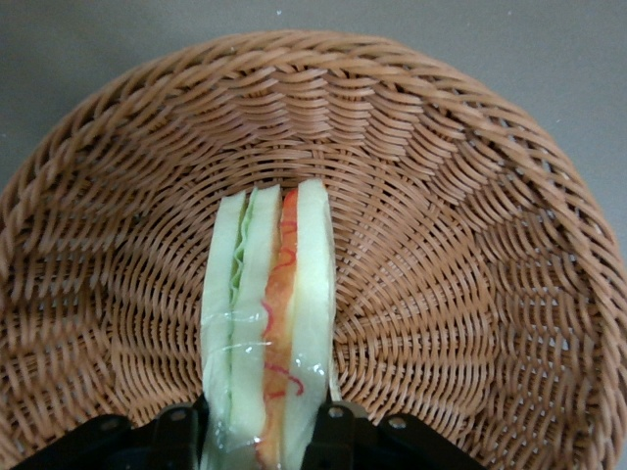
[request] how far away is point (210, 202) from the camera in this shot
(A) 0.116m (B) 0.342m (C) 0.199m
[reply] C
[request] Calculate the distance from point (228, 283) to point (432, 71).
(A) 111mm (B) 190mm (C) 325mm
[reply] A
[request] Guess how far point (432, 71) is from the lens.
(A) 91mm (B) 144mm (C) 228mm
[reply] B
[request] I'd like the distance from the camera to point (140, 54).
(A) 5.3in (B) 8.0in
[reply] B
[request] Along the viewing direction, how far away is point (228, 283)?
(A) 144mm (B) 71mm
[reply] A
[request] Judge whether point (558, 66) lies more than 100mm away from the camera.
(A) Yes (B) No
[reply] A
